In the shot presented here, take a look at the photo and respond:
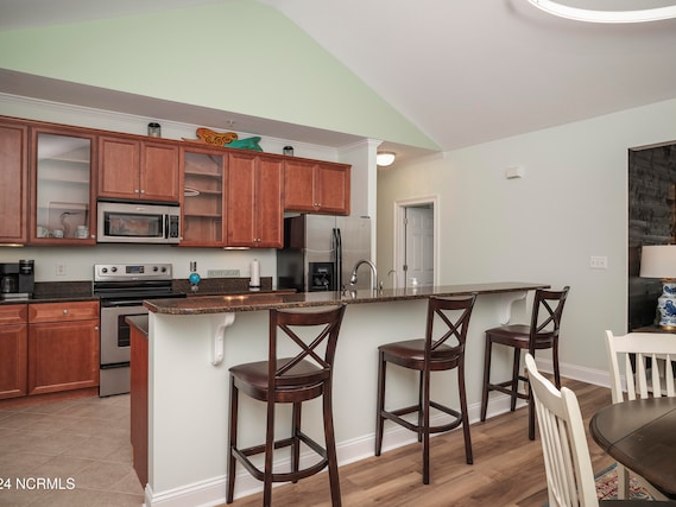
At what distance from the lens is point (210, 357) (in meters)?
2.30

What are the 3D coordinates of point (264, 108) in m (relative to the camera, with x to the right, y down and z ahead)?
(-0.73, -1.44, 4.43)

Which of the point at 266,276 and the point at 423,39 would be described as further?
the point at 266,276

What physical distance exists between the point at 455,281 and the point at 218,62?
3780mm

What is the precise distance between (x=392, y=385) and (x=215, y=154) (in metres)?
3.05

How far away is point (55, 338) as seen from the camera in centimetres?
379

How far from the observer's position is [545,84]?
414cm

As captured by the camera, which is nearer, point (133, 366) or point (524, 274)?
point (133, 366)

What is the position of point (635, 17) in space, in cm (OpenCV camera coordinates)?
(177, -141, 261)

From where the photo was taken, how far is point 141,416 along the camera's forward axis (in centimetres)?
237

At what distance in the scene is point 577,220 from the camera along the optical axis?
4510 mm

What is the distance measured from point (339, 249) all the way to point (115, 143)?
7.98 ft

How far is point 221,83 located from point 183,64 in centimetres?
36

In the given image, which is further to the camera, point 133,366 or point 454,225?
point 454,225

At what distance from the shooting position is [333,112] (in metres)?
4.88

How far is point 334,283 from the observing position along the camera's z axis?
4.99 m

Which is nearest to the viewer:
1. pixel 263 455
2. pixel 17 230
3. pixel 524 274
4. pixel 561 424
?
pixel 561 424

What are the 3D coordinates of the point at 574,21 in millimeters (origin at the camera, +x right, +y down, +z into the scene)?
(1798, -1760, 3338)

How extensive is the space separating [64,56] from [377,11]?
8.54 feet

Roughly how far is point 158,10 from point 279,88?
1238mm

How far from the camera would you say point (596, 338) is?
4367 mm

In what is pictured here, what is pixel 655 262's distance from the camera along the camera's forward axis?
3.91 meters

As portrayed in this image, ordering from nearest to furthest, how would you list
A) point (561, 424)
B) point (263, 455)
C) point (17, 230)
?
1. point (561, 424)
2. point (263, 455)
3. point (17, 230)
